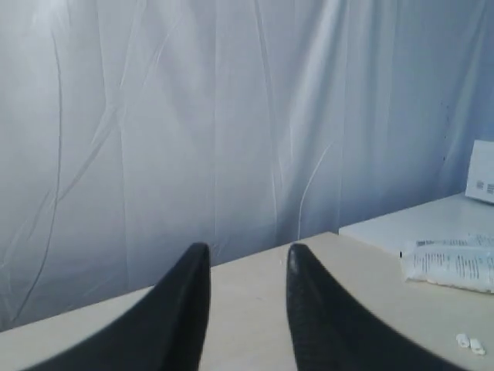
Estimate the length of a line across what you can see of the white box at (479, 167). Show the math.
Actual size ≈ 21.4 cm
Edge pixels: (479, 140), (479, 200)
Size in pixels = 200 − 140 = 60 px
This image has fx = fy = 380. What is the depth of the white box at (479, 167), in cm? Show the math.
Distance = focal length × actual size / size in pixels = 380 × 21.4 / 60 = 135.5 cm
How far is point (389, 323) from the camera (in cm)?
70.6
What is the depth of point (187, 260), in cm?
10.2
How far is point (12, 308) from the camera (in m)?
0.80
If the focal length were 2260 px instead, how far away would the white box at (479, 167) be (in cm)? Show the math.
Distance = focal length × actual size / size in pixels = 2260 × 21.4 / 60 = 806.1 cm
